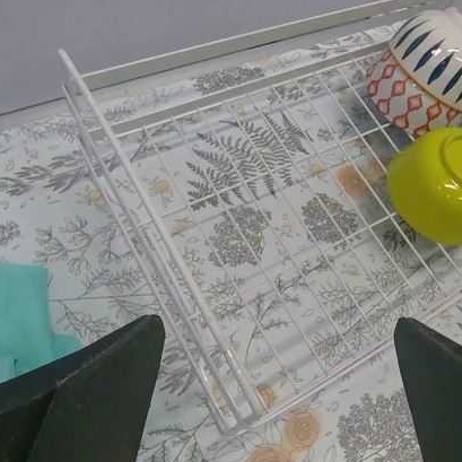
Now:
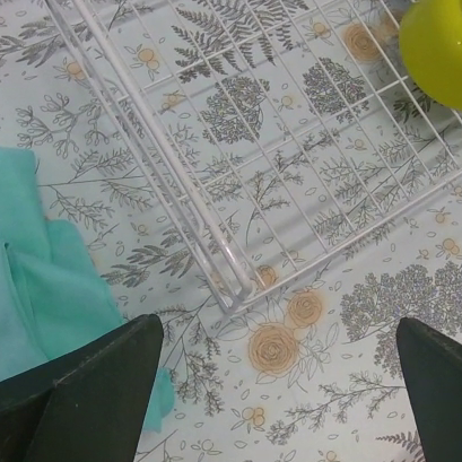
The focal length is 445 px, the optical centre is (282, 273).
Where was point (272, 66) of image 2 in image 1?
[274, 198]
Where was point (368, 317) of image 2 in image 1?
[365, 440]
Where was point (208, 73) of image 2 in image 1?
[216, 203]
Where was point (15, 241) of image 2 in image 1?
[20, 355]
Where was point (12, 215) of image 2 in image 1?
[21, 329]
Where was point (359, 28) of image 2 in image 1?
[351, 169]
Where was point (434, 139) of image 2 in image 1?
[421, 267]
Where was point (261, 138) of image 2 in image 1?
[263, 262]
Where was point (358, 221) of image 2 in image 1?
[353, 342]
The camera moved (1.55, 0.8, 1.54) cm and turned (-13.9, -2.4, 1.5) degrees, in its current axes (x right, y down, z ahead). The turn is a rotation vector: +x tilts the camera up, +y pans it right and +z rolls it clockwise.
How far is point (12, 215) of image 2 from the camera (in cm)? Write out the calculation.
Match in image 1: (21, 329)
Lens distortion: small
Corrected for the turn = (21, 329) rotated by (13.9, 2.4, -1.5) degrees = (46, 227)
Parallax in x = 46 - 12 = 34 px
Pixels from centre = 46 - 282 = -236 px
Depth = (focal length · move right - pixels from centre · move ahead) / parallax = (445 · 1.55 - (-236) · 1.54) / 34 = (689.75 - (-363.44)) / 34 = 1053.19 / 34 = 31.0 cm
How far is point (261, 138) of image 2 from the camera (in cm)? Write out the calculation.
Match in image 1: (263, 262)
Lens distortion: small
Corrected for the turn = (263, 262) rotated by (13.9, 2.4, -1.5) degrees = (280, 151)
Parallax in x = 280 - 261 = 19 px
Pixels from centre = 280 - 282 = -2 px
Depth = (focal length · move right - pixels from centre · move ahead) / parallax = (445 · 1.55 - (-2) · 1.54) / 19 = (689.75 - (-3.08)) / 19 = 692.83 / 19 = 36.5 cm
